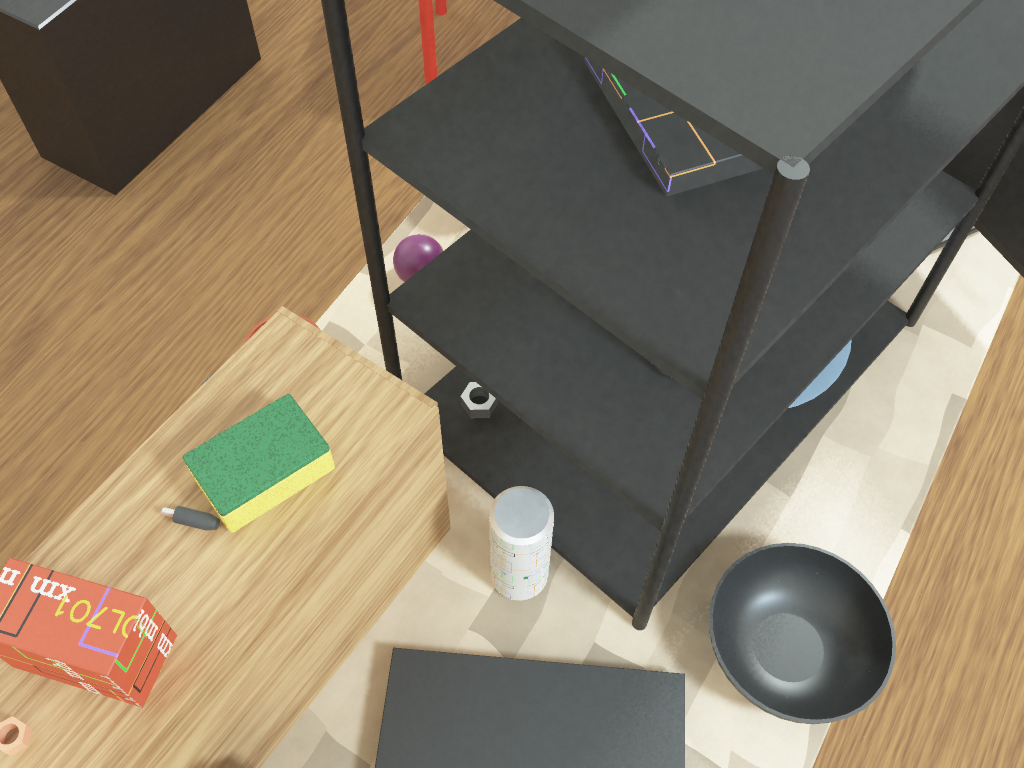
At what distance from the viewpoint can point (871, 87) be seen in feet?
1.53

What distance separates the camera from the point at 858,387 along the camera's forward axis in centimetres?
106.9

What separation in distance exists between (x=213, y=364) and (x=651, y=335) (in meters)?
1.52

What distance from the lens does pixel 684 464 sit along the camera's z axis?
2.189ft

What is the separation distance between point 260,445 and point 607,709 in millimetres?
372

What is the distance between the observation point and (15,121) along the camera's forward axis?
2.34m

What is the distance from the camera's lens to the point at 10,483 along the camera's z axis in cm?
186.1

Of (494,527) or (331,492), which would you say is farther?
(494,527)

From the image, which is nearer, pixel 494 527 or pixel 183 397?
pixel 494 527

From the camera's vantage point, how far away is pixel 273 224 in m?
2.19

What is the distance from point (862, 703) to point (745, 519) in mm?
202

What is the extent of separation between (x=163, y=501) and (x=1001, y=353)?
5.798 ft

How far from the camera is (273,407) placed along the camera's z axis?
2.462 ft

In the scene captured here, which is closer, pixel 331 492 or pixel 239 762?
pixel 331 492

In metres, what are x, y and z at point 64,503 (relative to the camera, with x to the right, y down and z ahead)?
(-0.795, 0.212, 1.841)

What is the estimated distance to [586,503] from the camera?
3.234 feet

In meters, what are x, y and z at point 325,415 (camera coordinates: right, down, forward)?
(-0.142, 0.024, 0.787)
